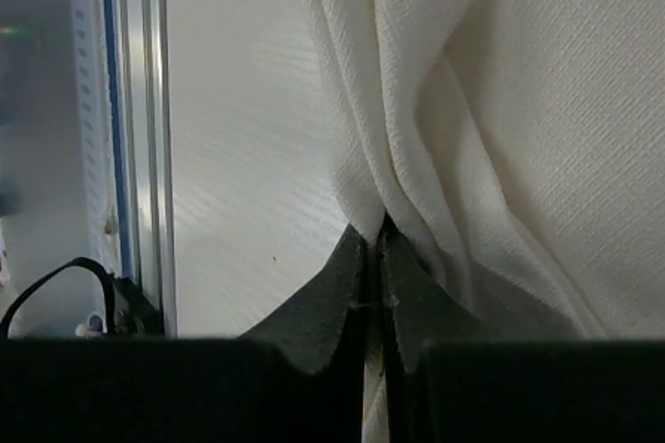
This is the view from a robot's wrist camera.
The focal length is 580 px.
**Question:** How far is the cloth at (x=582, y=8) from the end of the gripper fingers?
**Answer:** 3.0 inches

